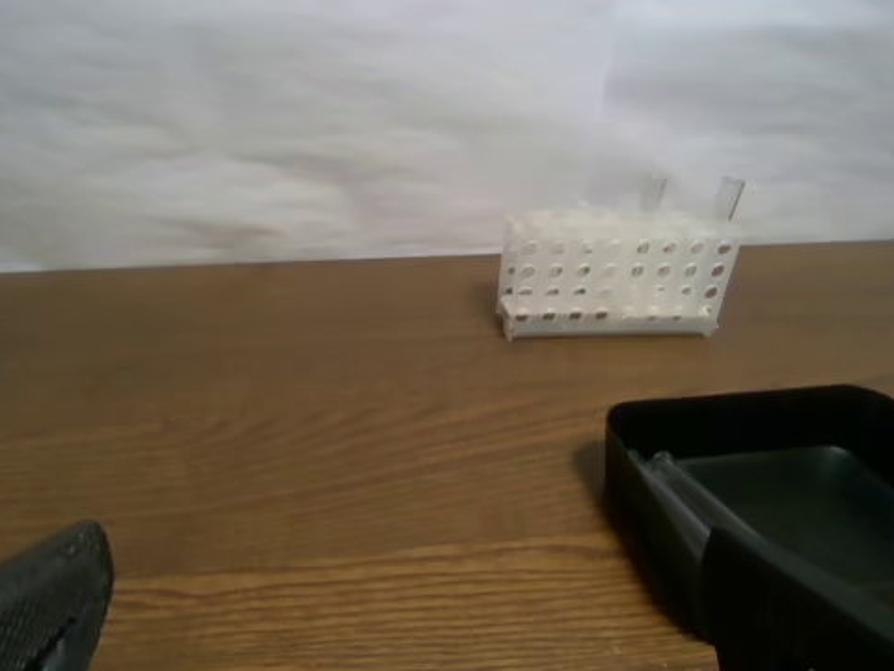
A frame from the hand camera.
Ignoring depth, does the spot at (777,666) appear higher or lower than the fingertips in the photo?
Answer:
lower
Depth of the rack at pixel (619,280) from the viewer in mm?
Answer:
approximately 480 millimetres
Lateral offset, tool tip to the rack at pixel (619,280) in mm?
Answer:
right 149 millimetres
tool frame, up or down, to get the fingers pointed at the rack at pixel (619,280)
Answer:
down
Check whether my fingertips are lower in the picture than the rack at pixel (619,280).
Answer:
yes
